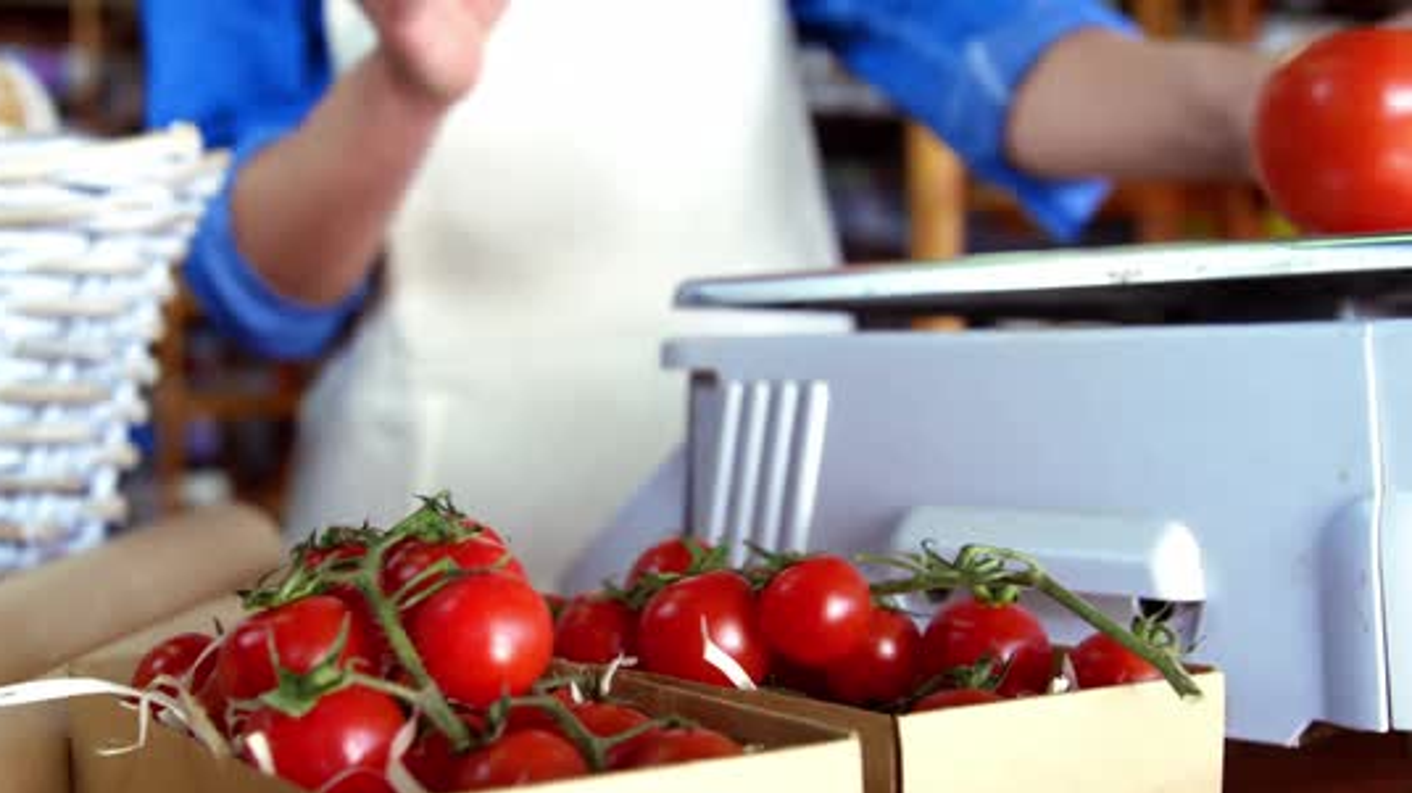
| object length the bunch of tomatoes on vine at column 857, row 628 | 17.6 cm |
